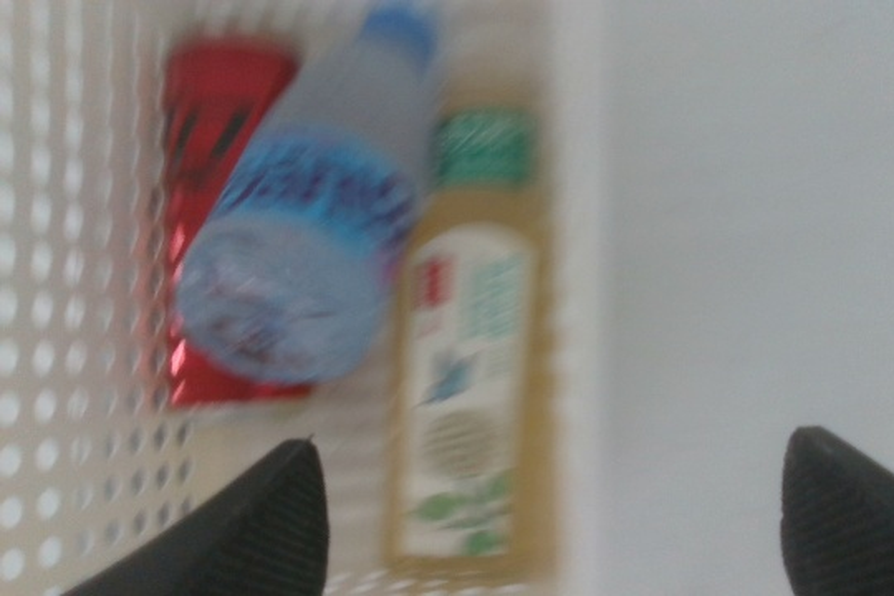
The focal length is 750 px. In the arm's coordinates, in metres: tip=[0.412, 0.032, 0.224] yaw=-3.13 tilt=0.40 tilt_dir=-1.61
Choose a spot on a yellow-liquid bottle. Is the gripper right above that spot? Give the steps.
Yellow-liquid bottle: pixel (464, 381)
Going straight down, the gripper lands at: (533, 386)
Offset right in the image ≈ -0.027 m
Offset up in the image ≈ 0.007 m
Image right, in the arm's axes = (cos(yaw), sin(yaw)) = (cos(-3.13), sin(-3.13)) = (-1.000, -0.012)
Image up, in the arm's axes = (-sin(yaw), cos(yaw)) = (0.012, -1.000)
Move = offset right · image right + offset up · image up = -0.027 · (-1.000, -0.012) + 0.007 · (0.012, -1.000) = (0.027, -0.007) m
Goal = tip + move = (0.412, 0.032) + (0.027, -0.007) = (0.439, 0.025) m
Distance to move = √(0.027² + (-0.007)²) = 0.028 m
Lined up (within 0.02 m)? 0.028 ≥ 0.02, so no
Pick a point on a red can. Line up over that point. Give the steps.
Red can: pixel (217, 149)
Going straight down, the gripper lands at: (533, 386)
Offset right in the image ≈ -0.120 m
Offset up in the image ≈ 0.099 m
Image right, in the arm's axes = (cos(yaw), sin(yaw)) = (cos(-3.13), sin(-3.13)) = (-1.000, -0.012)
Image up, in the arm's axes = (-sin(yaw), cos(yaw)) = (0.012, -1.000)
Move = offset right · image right + offset up · image up = -0.120 · (-1.000, -0.012) + 0.099 · (0.012, -1.000) = (0.121, -0.098) m
Goal = tip + move = (0.412, 0.032) + (0.121, -0.098) = (0.533, -0.066) m
Distance to move = √(0.121² + (-0.098)²) = 0.156 m
Already lined up (within 0.02 m)? 0.156 ≥ 0.02, so no
